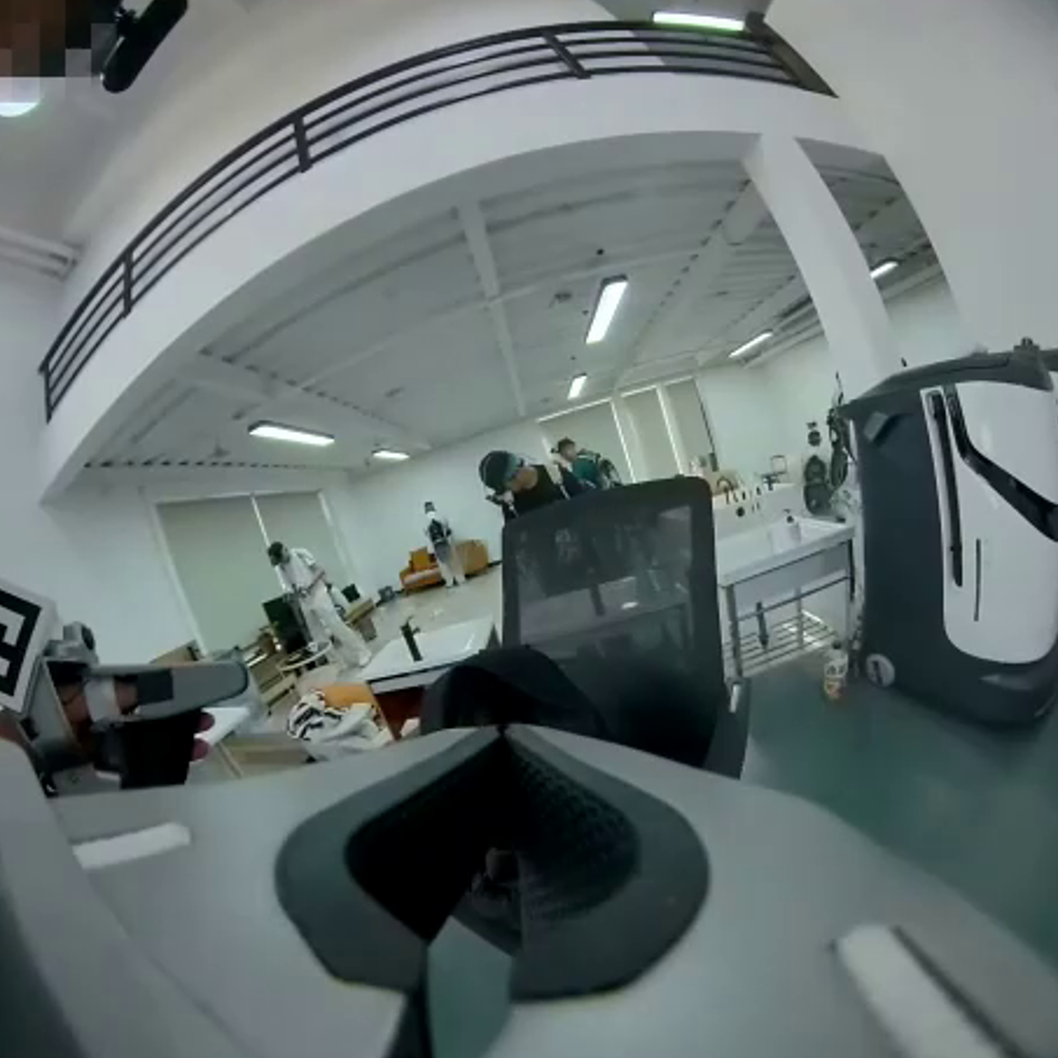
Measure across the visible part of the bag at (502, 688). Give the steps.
True size ≈ 20.6 cm
Edge pixels: (431, 687), (583, 691)
Apparent size = √((583 − 431)² + (691 − 687)²) = 152 px
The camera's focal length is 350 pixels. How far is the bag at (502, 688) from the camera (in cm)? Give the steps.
Distance = focal length × true size / apparent size = 350 × 20.6 / 152 = 47.4 cm
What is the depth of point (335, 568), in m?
5.85
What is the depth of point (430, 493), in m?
6.06
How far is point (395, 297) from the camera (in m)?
2.05
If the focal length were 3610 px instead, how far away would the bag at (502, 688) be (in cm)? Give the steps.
Distance = focal length × true size / apparent size = 3610 × 20.6 / 152 = 489.2 cm
